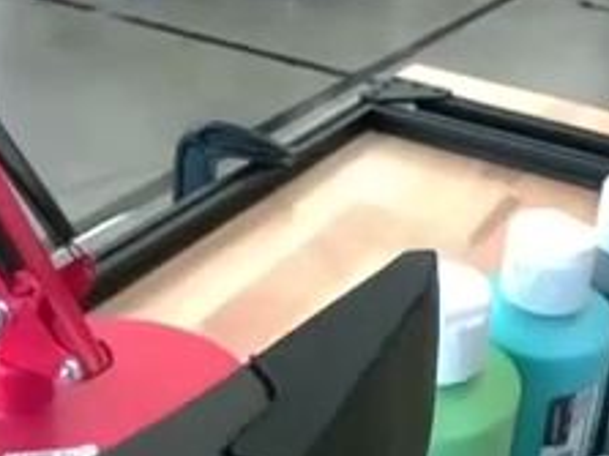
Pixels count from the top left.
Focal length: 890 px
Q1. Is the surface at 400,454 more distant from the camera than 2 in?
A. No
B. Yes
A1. B

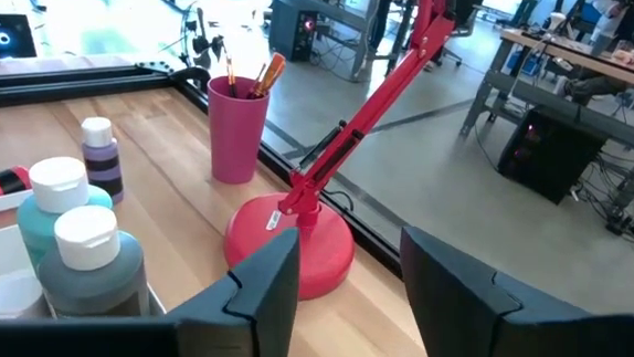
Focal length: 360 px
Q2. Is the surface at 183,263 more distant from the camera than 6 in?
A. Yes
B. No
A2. A

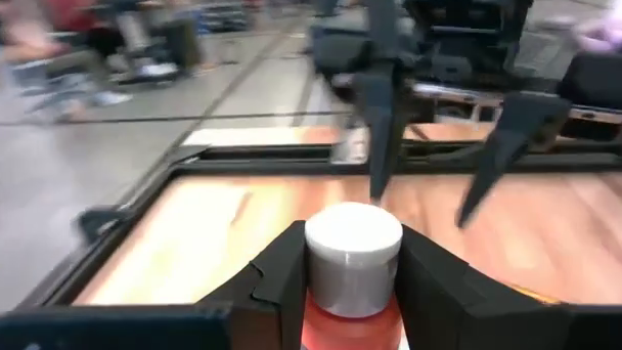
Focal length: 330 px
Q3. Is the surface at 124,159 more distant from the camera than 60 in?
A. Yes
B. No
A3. A

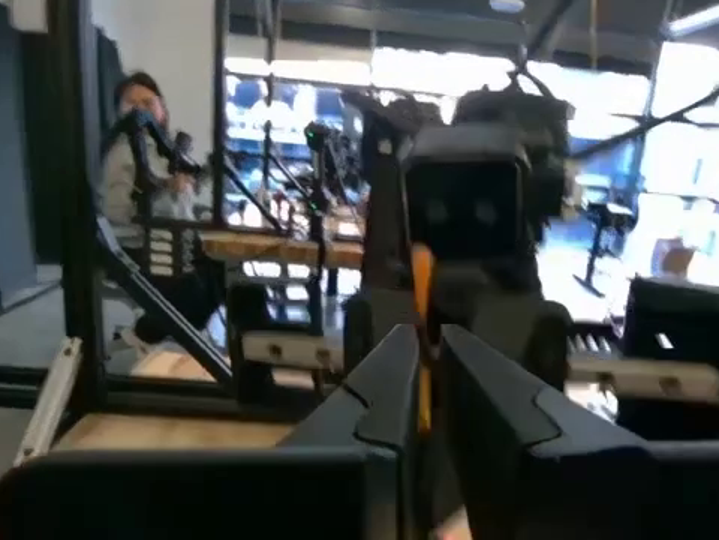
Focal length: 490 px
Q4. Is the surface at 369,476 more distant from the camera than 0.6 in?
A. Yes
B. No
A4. A

